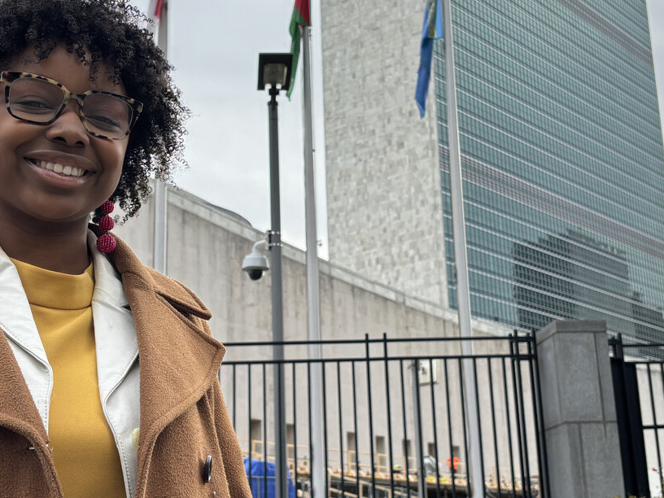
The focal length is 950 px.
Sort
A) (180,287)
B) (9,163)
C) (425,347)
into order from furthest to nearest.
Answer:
(425,347), (180,287), (9,163)

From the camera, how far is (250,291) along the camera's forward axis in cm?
3578

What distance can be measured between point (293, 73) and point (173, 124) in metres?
11.2

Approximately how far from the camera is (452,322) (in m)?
48.0

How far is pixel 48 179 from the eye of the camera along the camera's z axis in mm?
1790

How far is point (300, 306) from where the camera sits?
3719 centimetres

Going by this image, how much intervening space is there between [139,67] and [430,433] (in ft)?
120

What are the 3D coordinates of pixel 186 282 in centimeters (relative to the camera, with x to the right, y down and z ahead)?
(-496, 115, 3232)

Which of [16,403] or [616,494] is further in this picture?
[616,494]

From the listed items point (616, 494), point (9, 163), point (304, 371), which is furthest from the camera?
point (304, 371)

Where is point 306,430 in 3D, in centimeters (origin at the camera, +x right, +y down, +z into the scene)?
(-93, 651, 3435)

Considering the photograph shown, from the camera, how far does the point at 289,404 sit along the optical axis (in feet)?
103

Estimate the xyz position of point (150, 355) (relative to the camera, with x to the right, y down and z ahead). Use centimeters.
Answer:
(-35, 20, 180)

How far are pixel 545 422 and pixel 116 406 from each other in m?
7.98

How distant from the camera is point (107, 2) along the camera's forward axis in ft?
6.66

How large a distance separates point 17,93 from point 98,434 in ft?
2.22

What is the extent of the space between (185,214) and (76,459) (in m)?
31.4

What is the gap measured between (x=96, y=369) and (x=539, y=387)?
7.86 m

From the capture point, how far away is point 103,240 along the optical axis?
2052 mm

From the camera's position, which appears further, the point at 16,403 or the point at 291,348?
the point at 291,348

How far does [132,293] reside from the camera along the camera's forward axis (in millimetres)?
1952

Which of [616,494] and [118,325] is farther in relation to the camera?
[616,494]

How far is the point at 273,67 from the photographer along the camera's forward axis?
11.8 m
